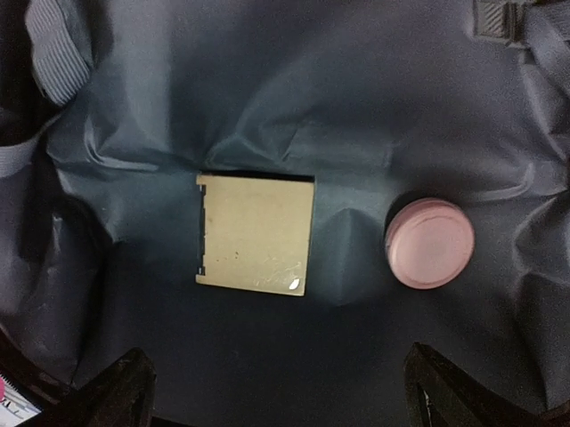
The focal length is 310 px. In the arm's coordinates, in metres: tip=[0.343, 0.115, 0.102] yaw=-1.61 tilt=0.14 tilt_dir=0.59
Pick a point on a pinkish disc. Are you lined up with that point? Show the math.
Pinkish disc: at (430, 236)
Going straight down, the gripper lands at: (291, 256)
Gap right in the image ≈ 0.078 m
Gap up in the image ≈ 0.015 m
Image right, in the arm's axes = (cos(yaw), sin(yaw)) = (cos(-1.61), sin(-1.61)) = (-0.039, -0.999)
Image up, in the arm's axes = (-sin(yaw), cos(yaw)) = (0.999, -0.039)
Move = gap right × image right + gap up × image up = 0.078 × (-0.039, -0.999) + 0.015 × (0.999, -0.039) = (0.012, -0.079) m
Goal = tip + move = (0.343, 0.115) + (0.012, -0.079) = (0.355, 0.036) m
Distance to move = √(0.012² + (-0.079)²) = 0.080 m
Lined up (within 0.02 m)? 0.080 ≥ 0.02, so no
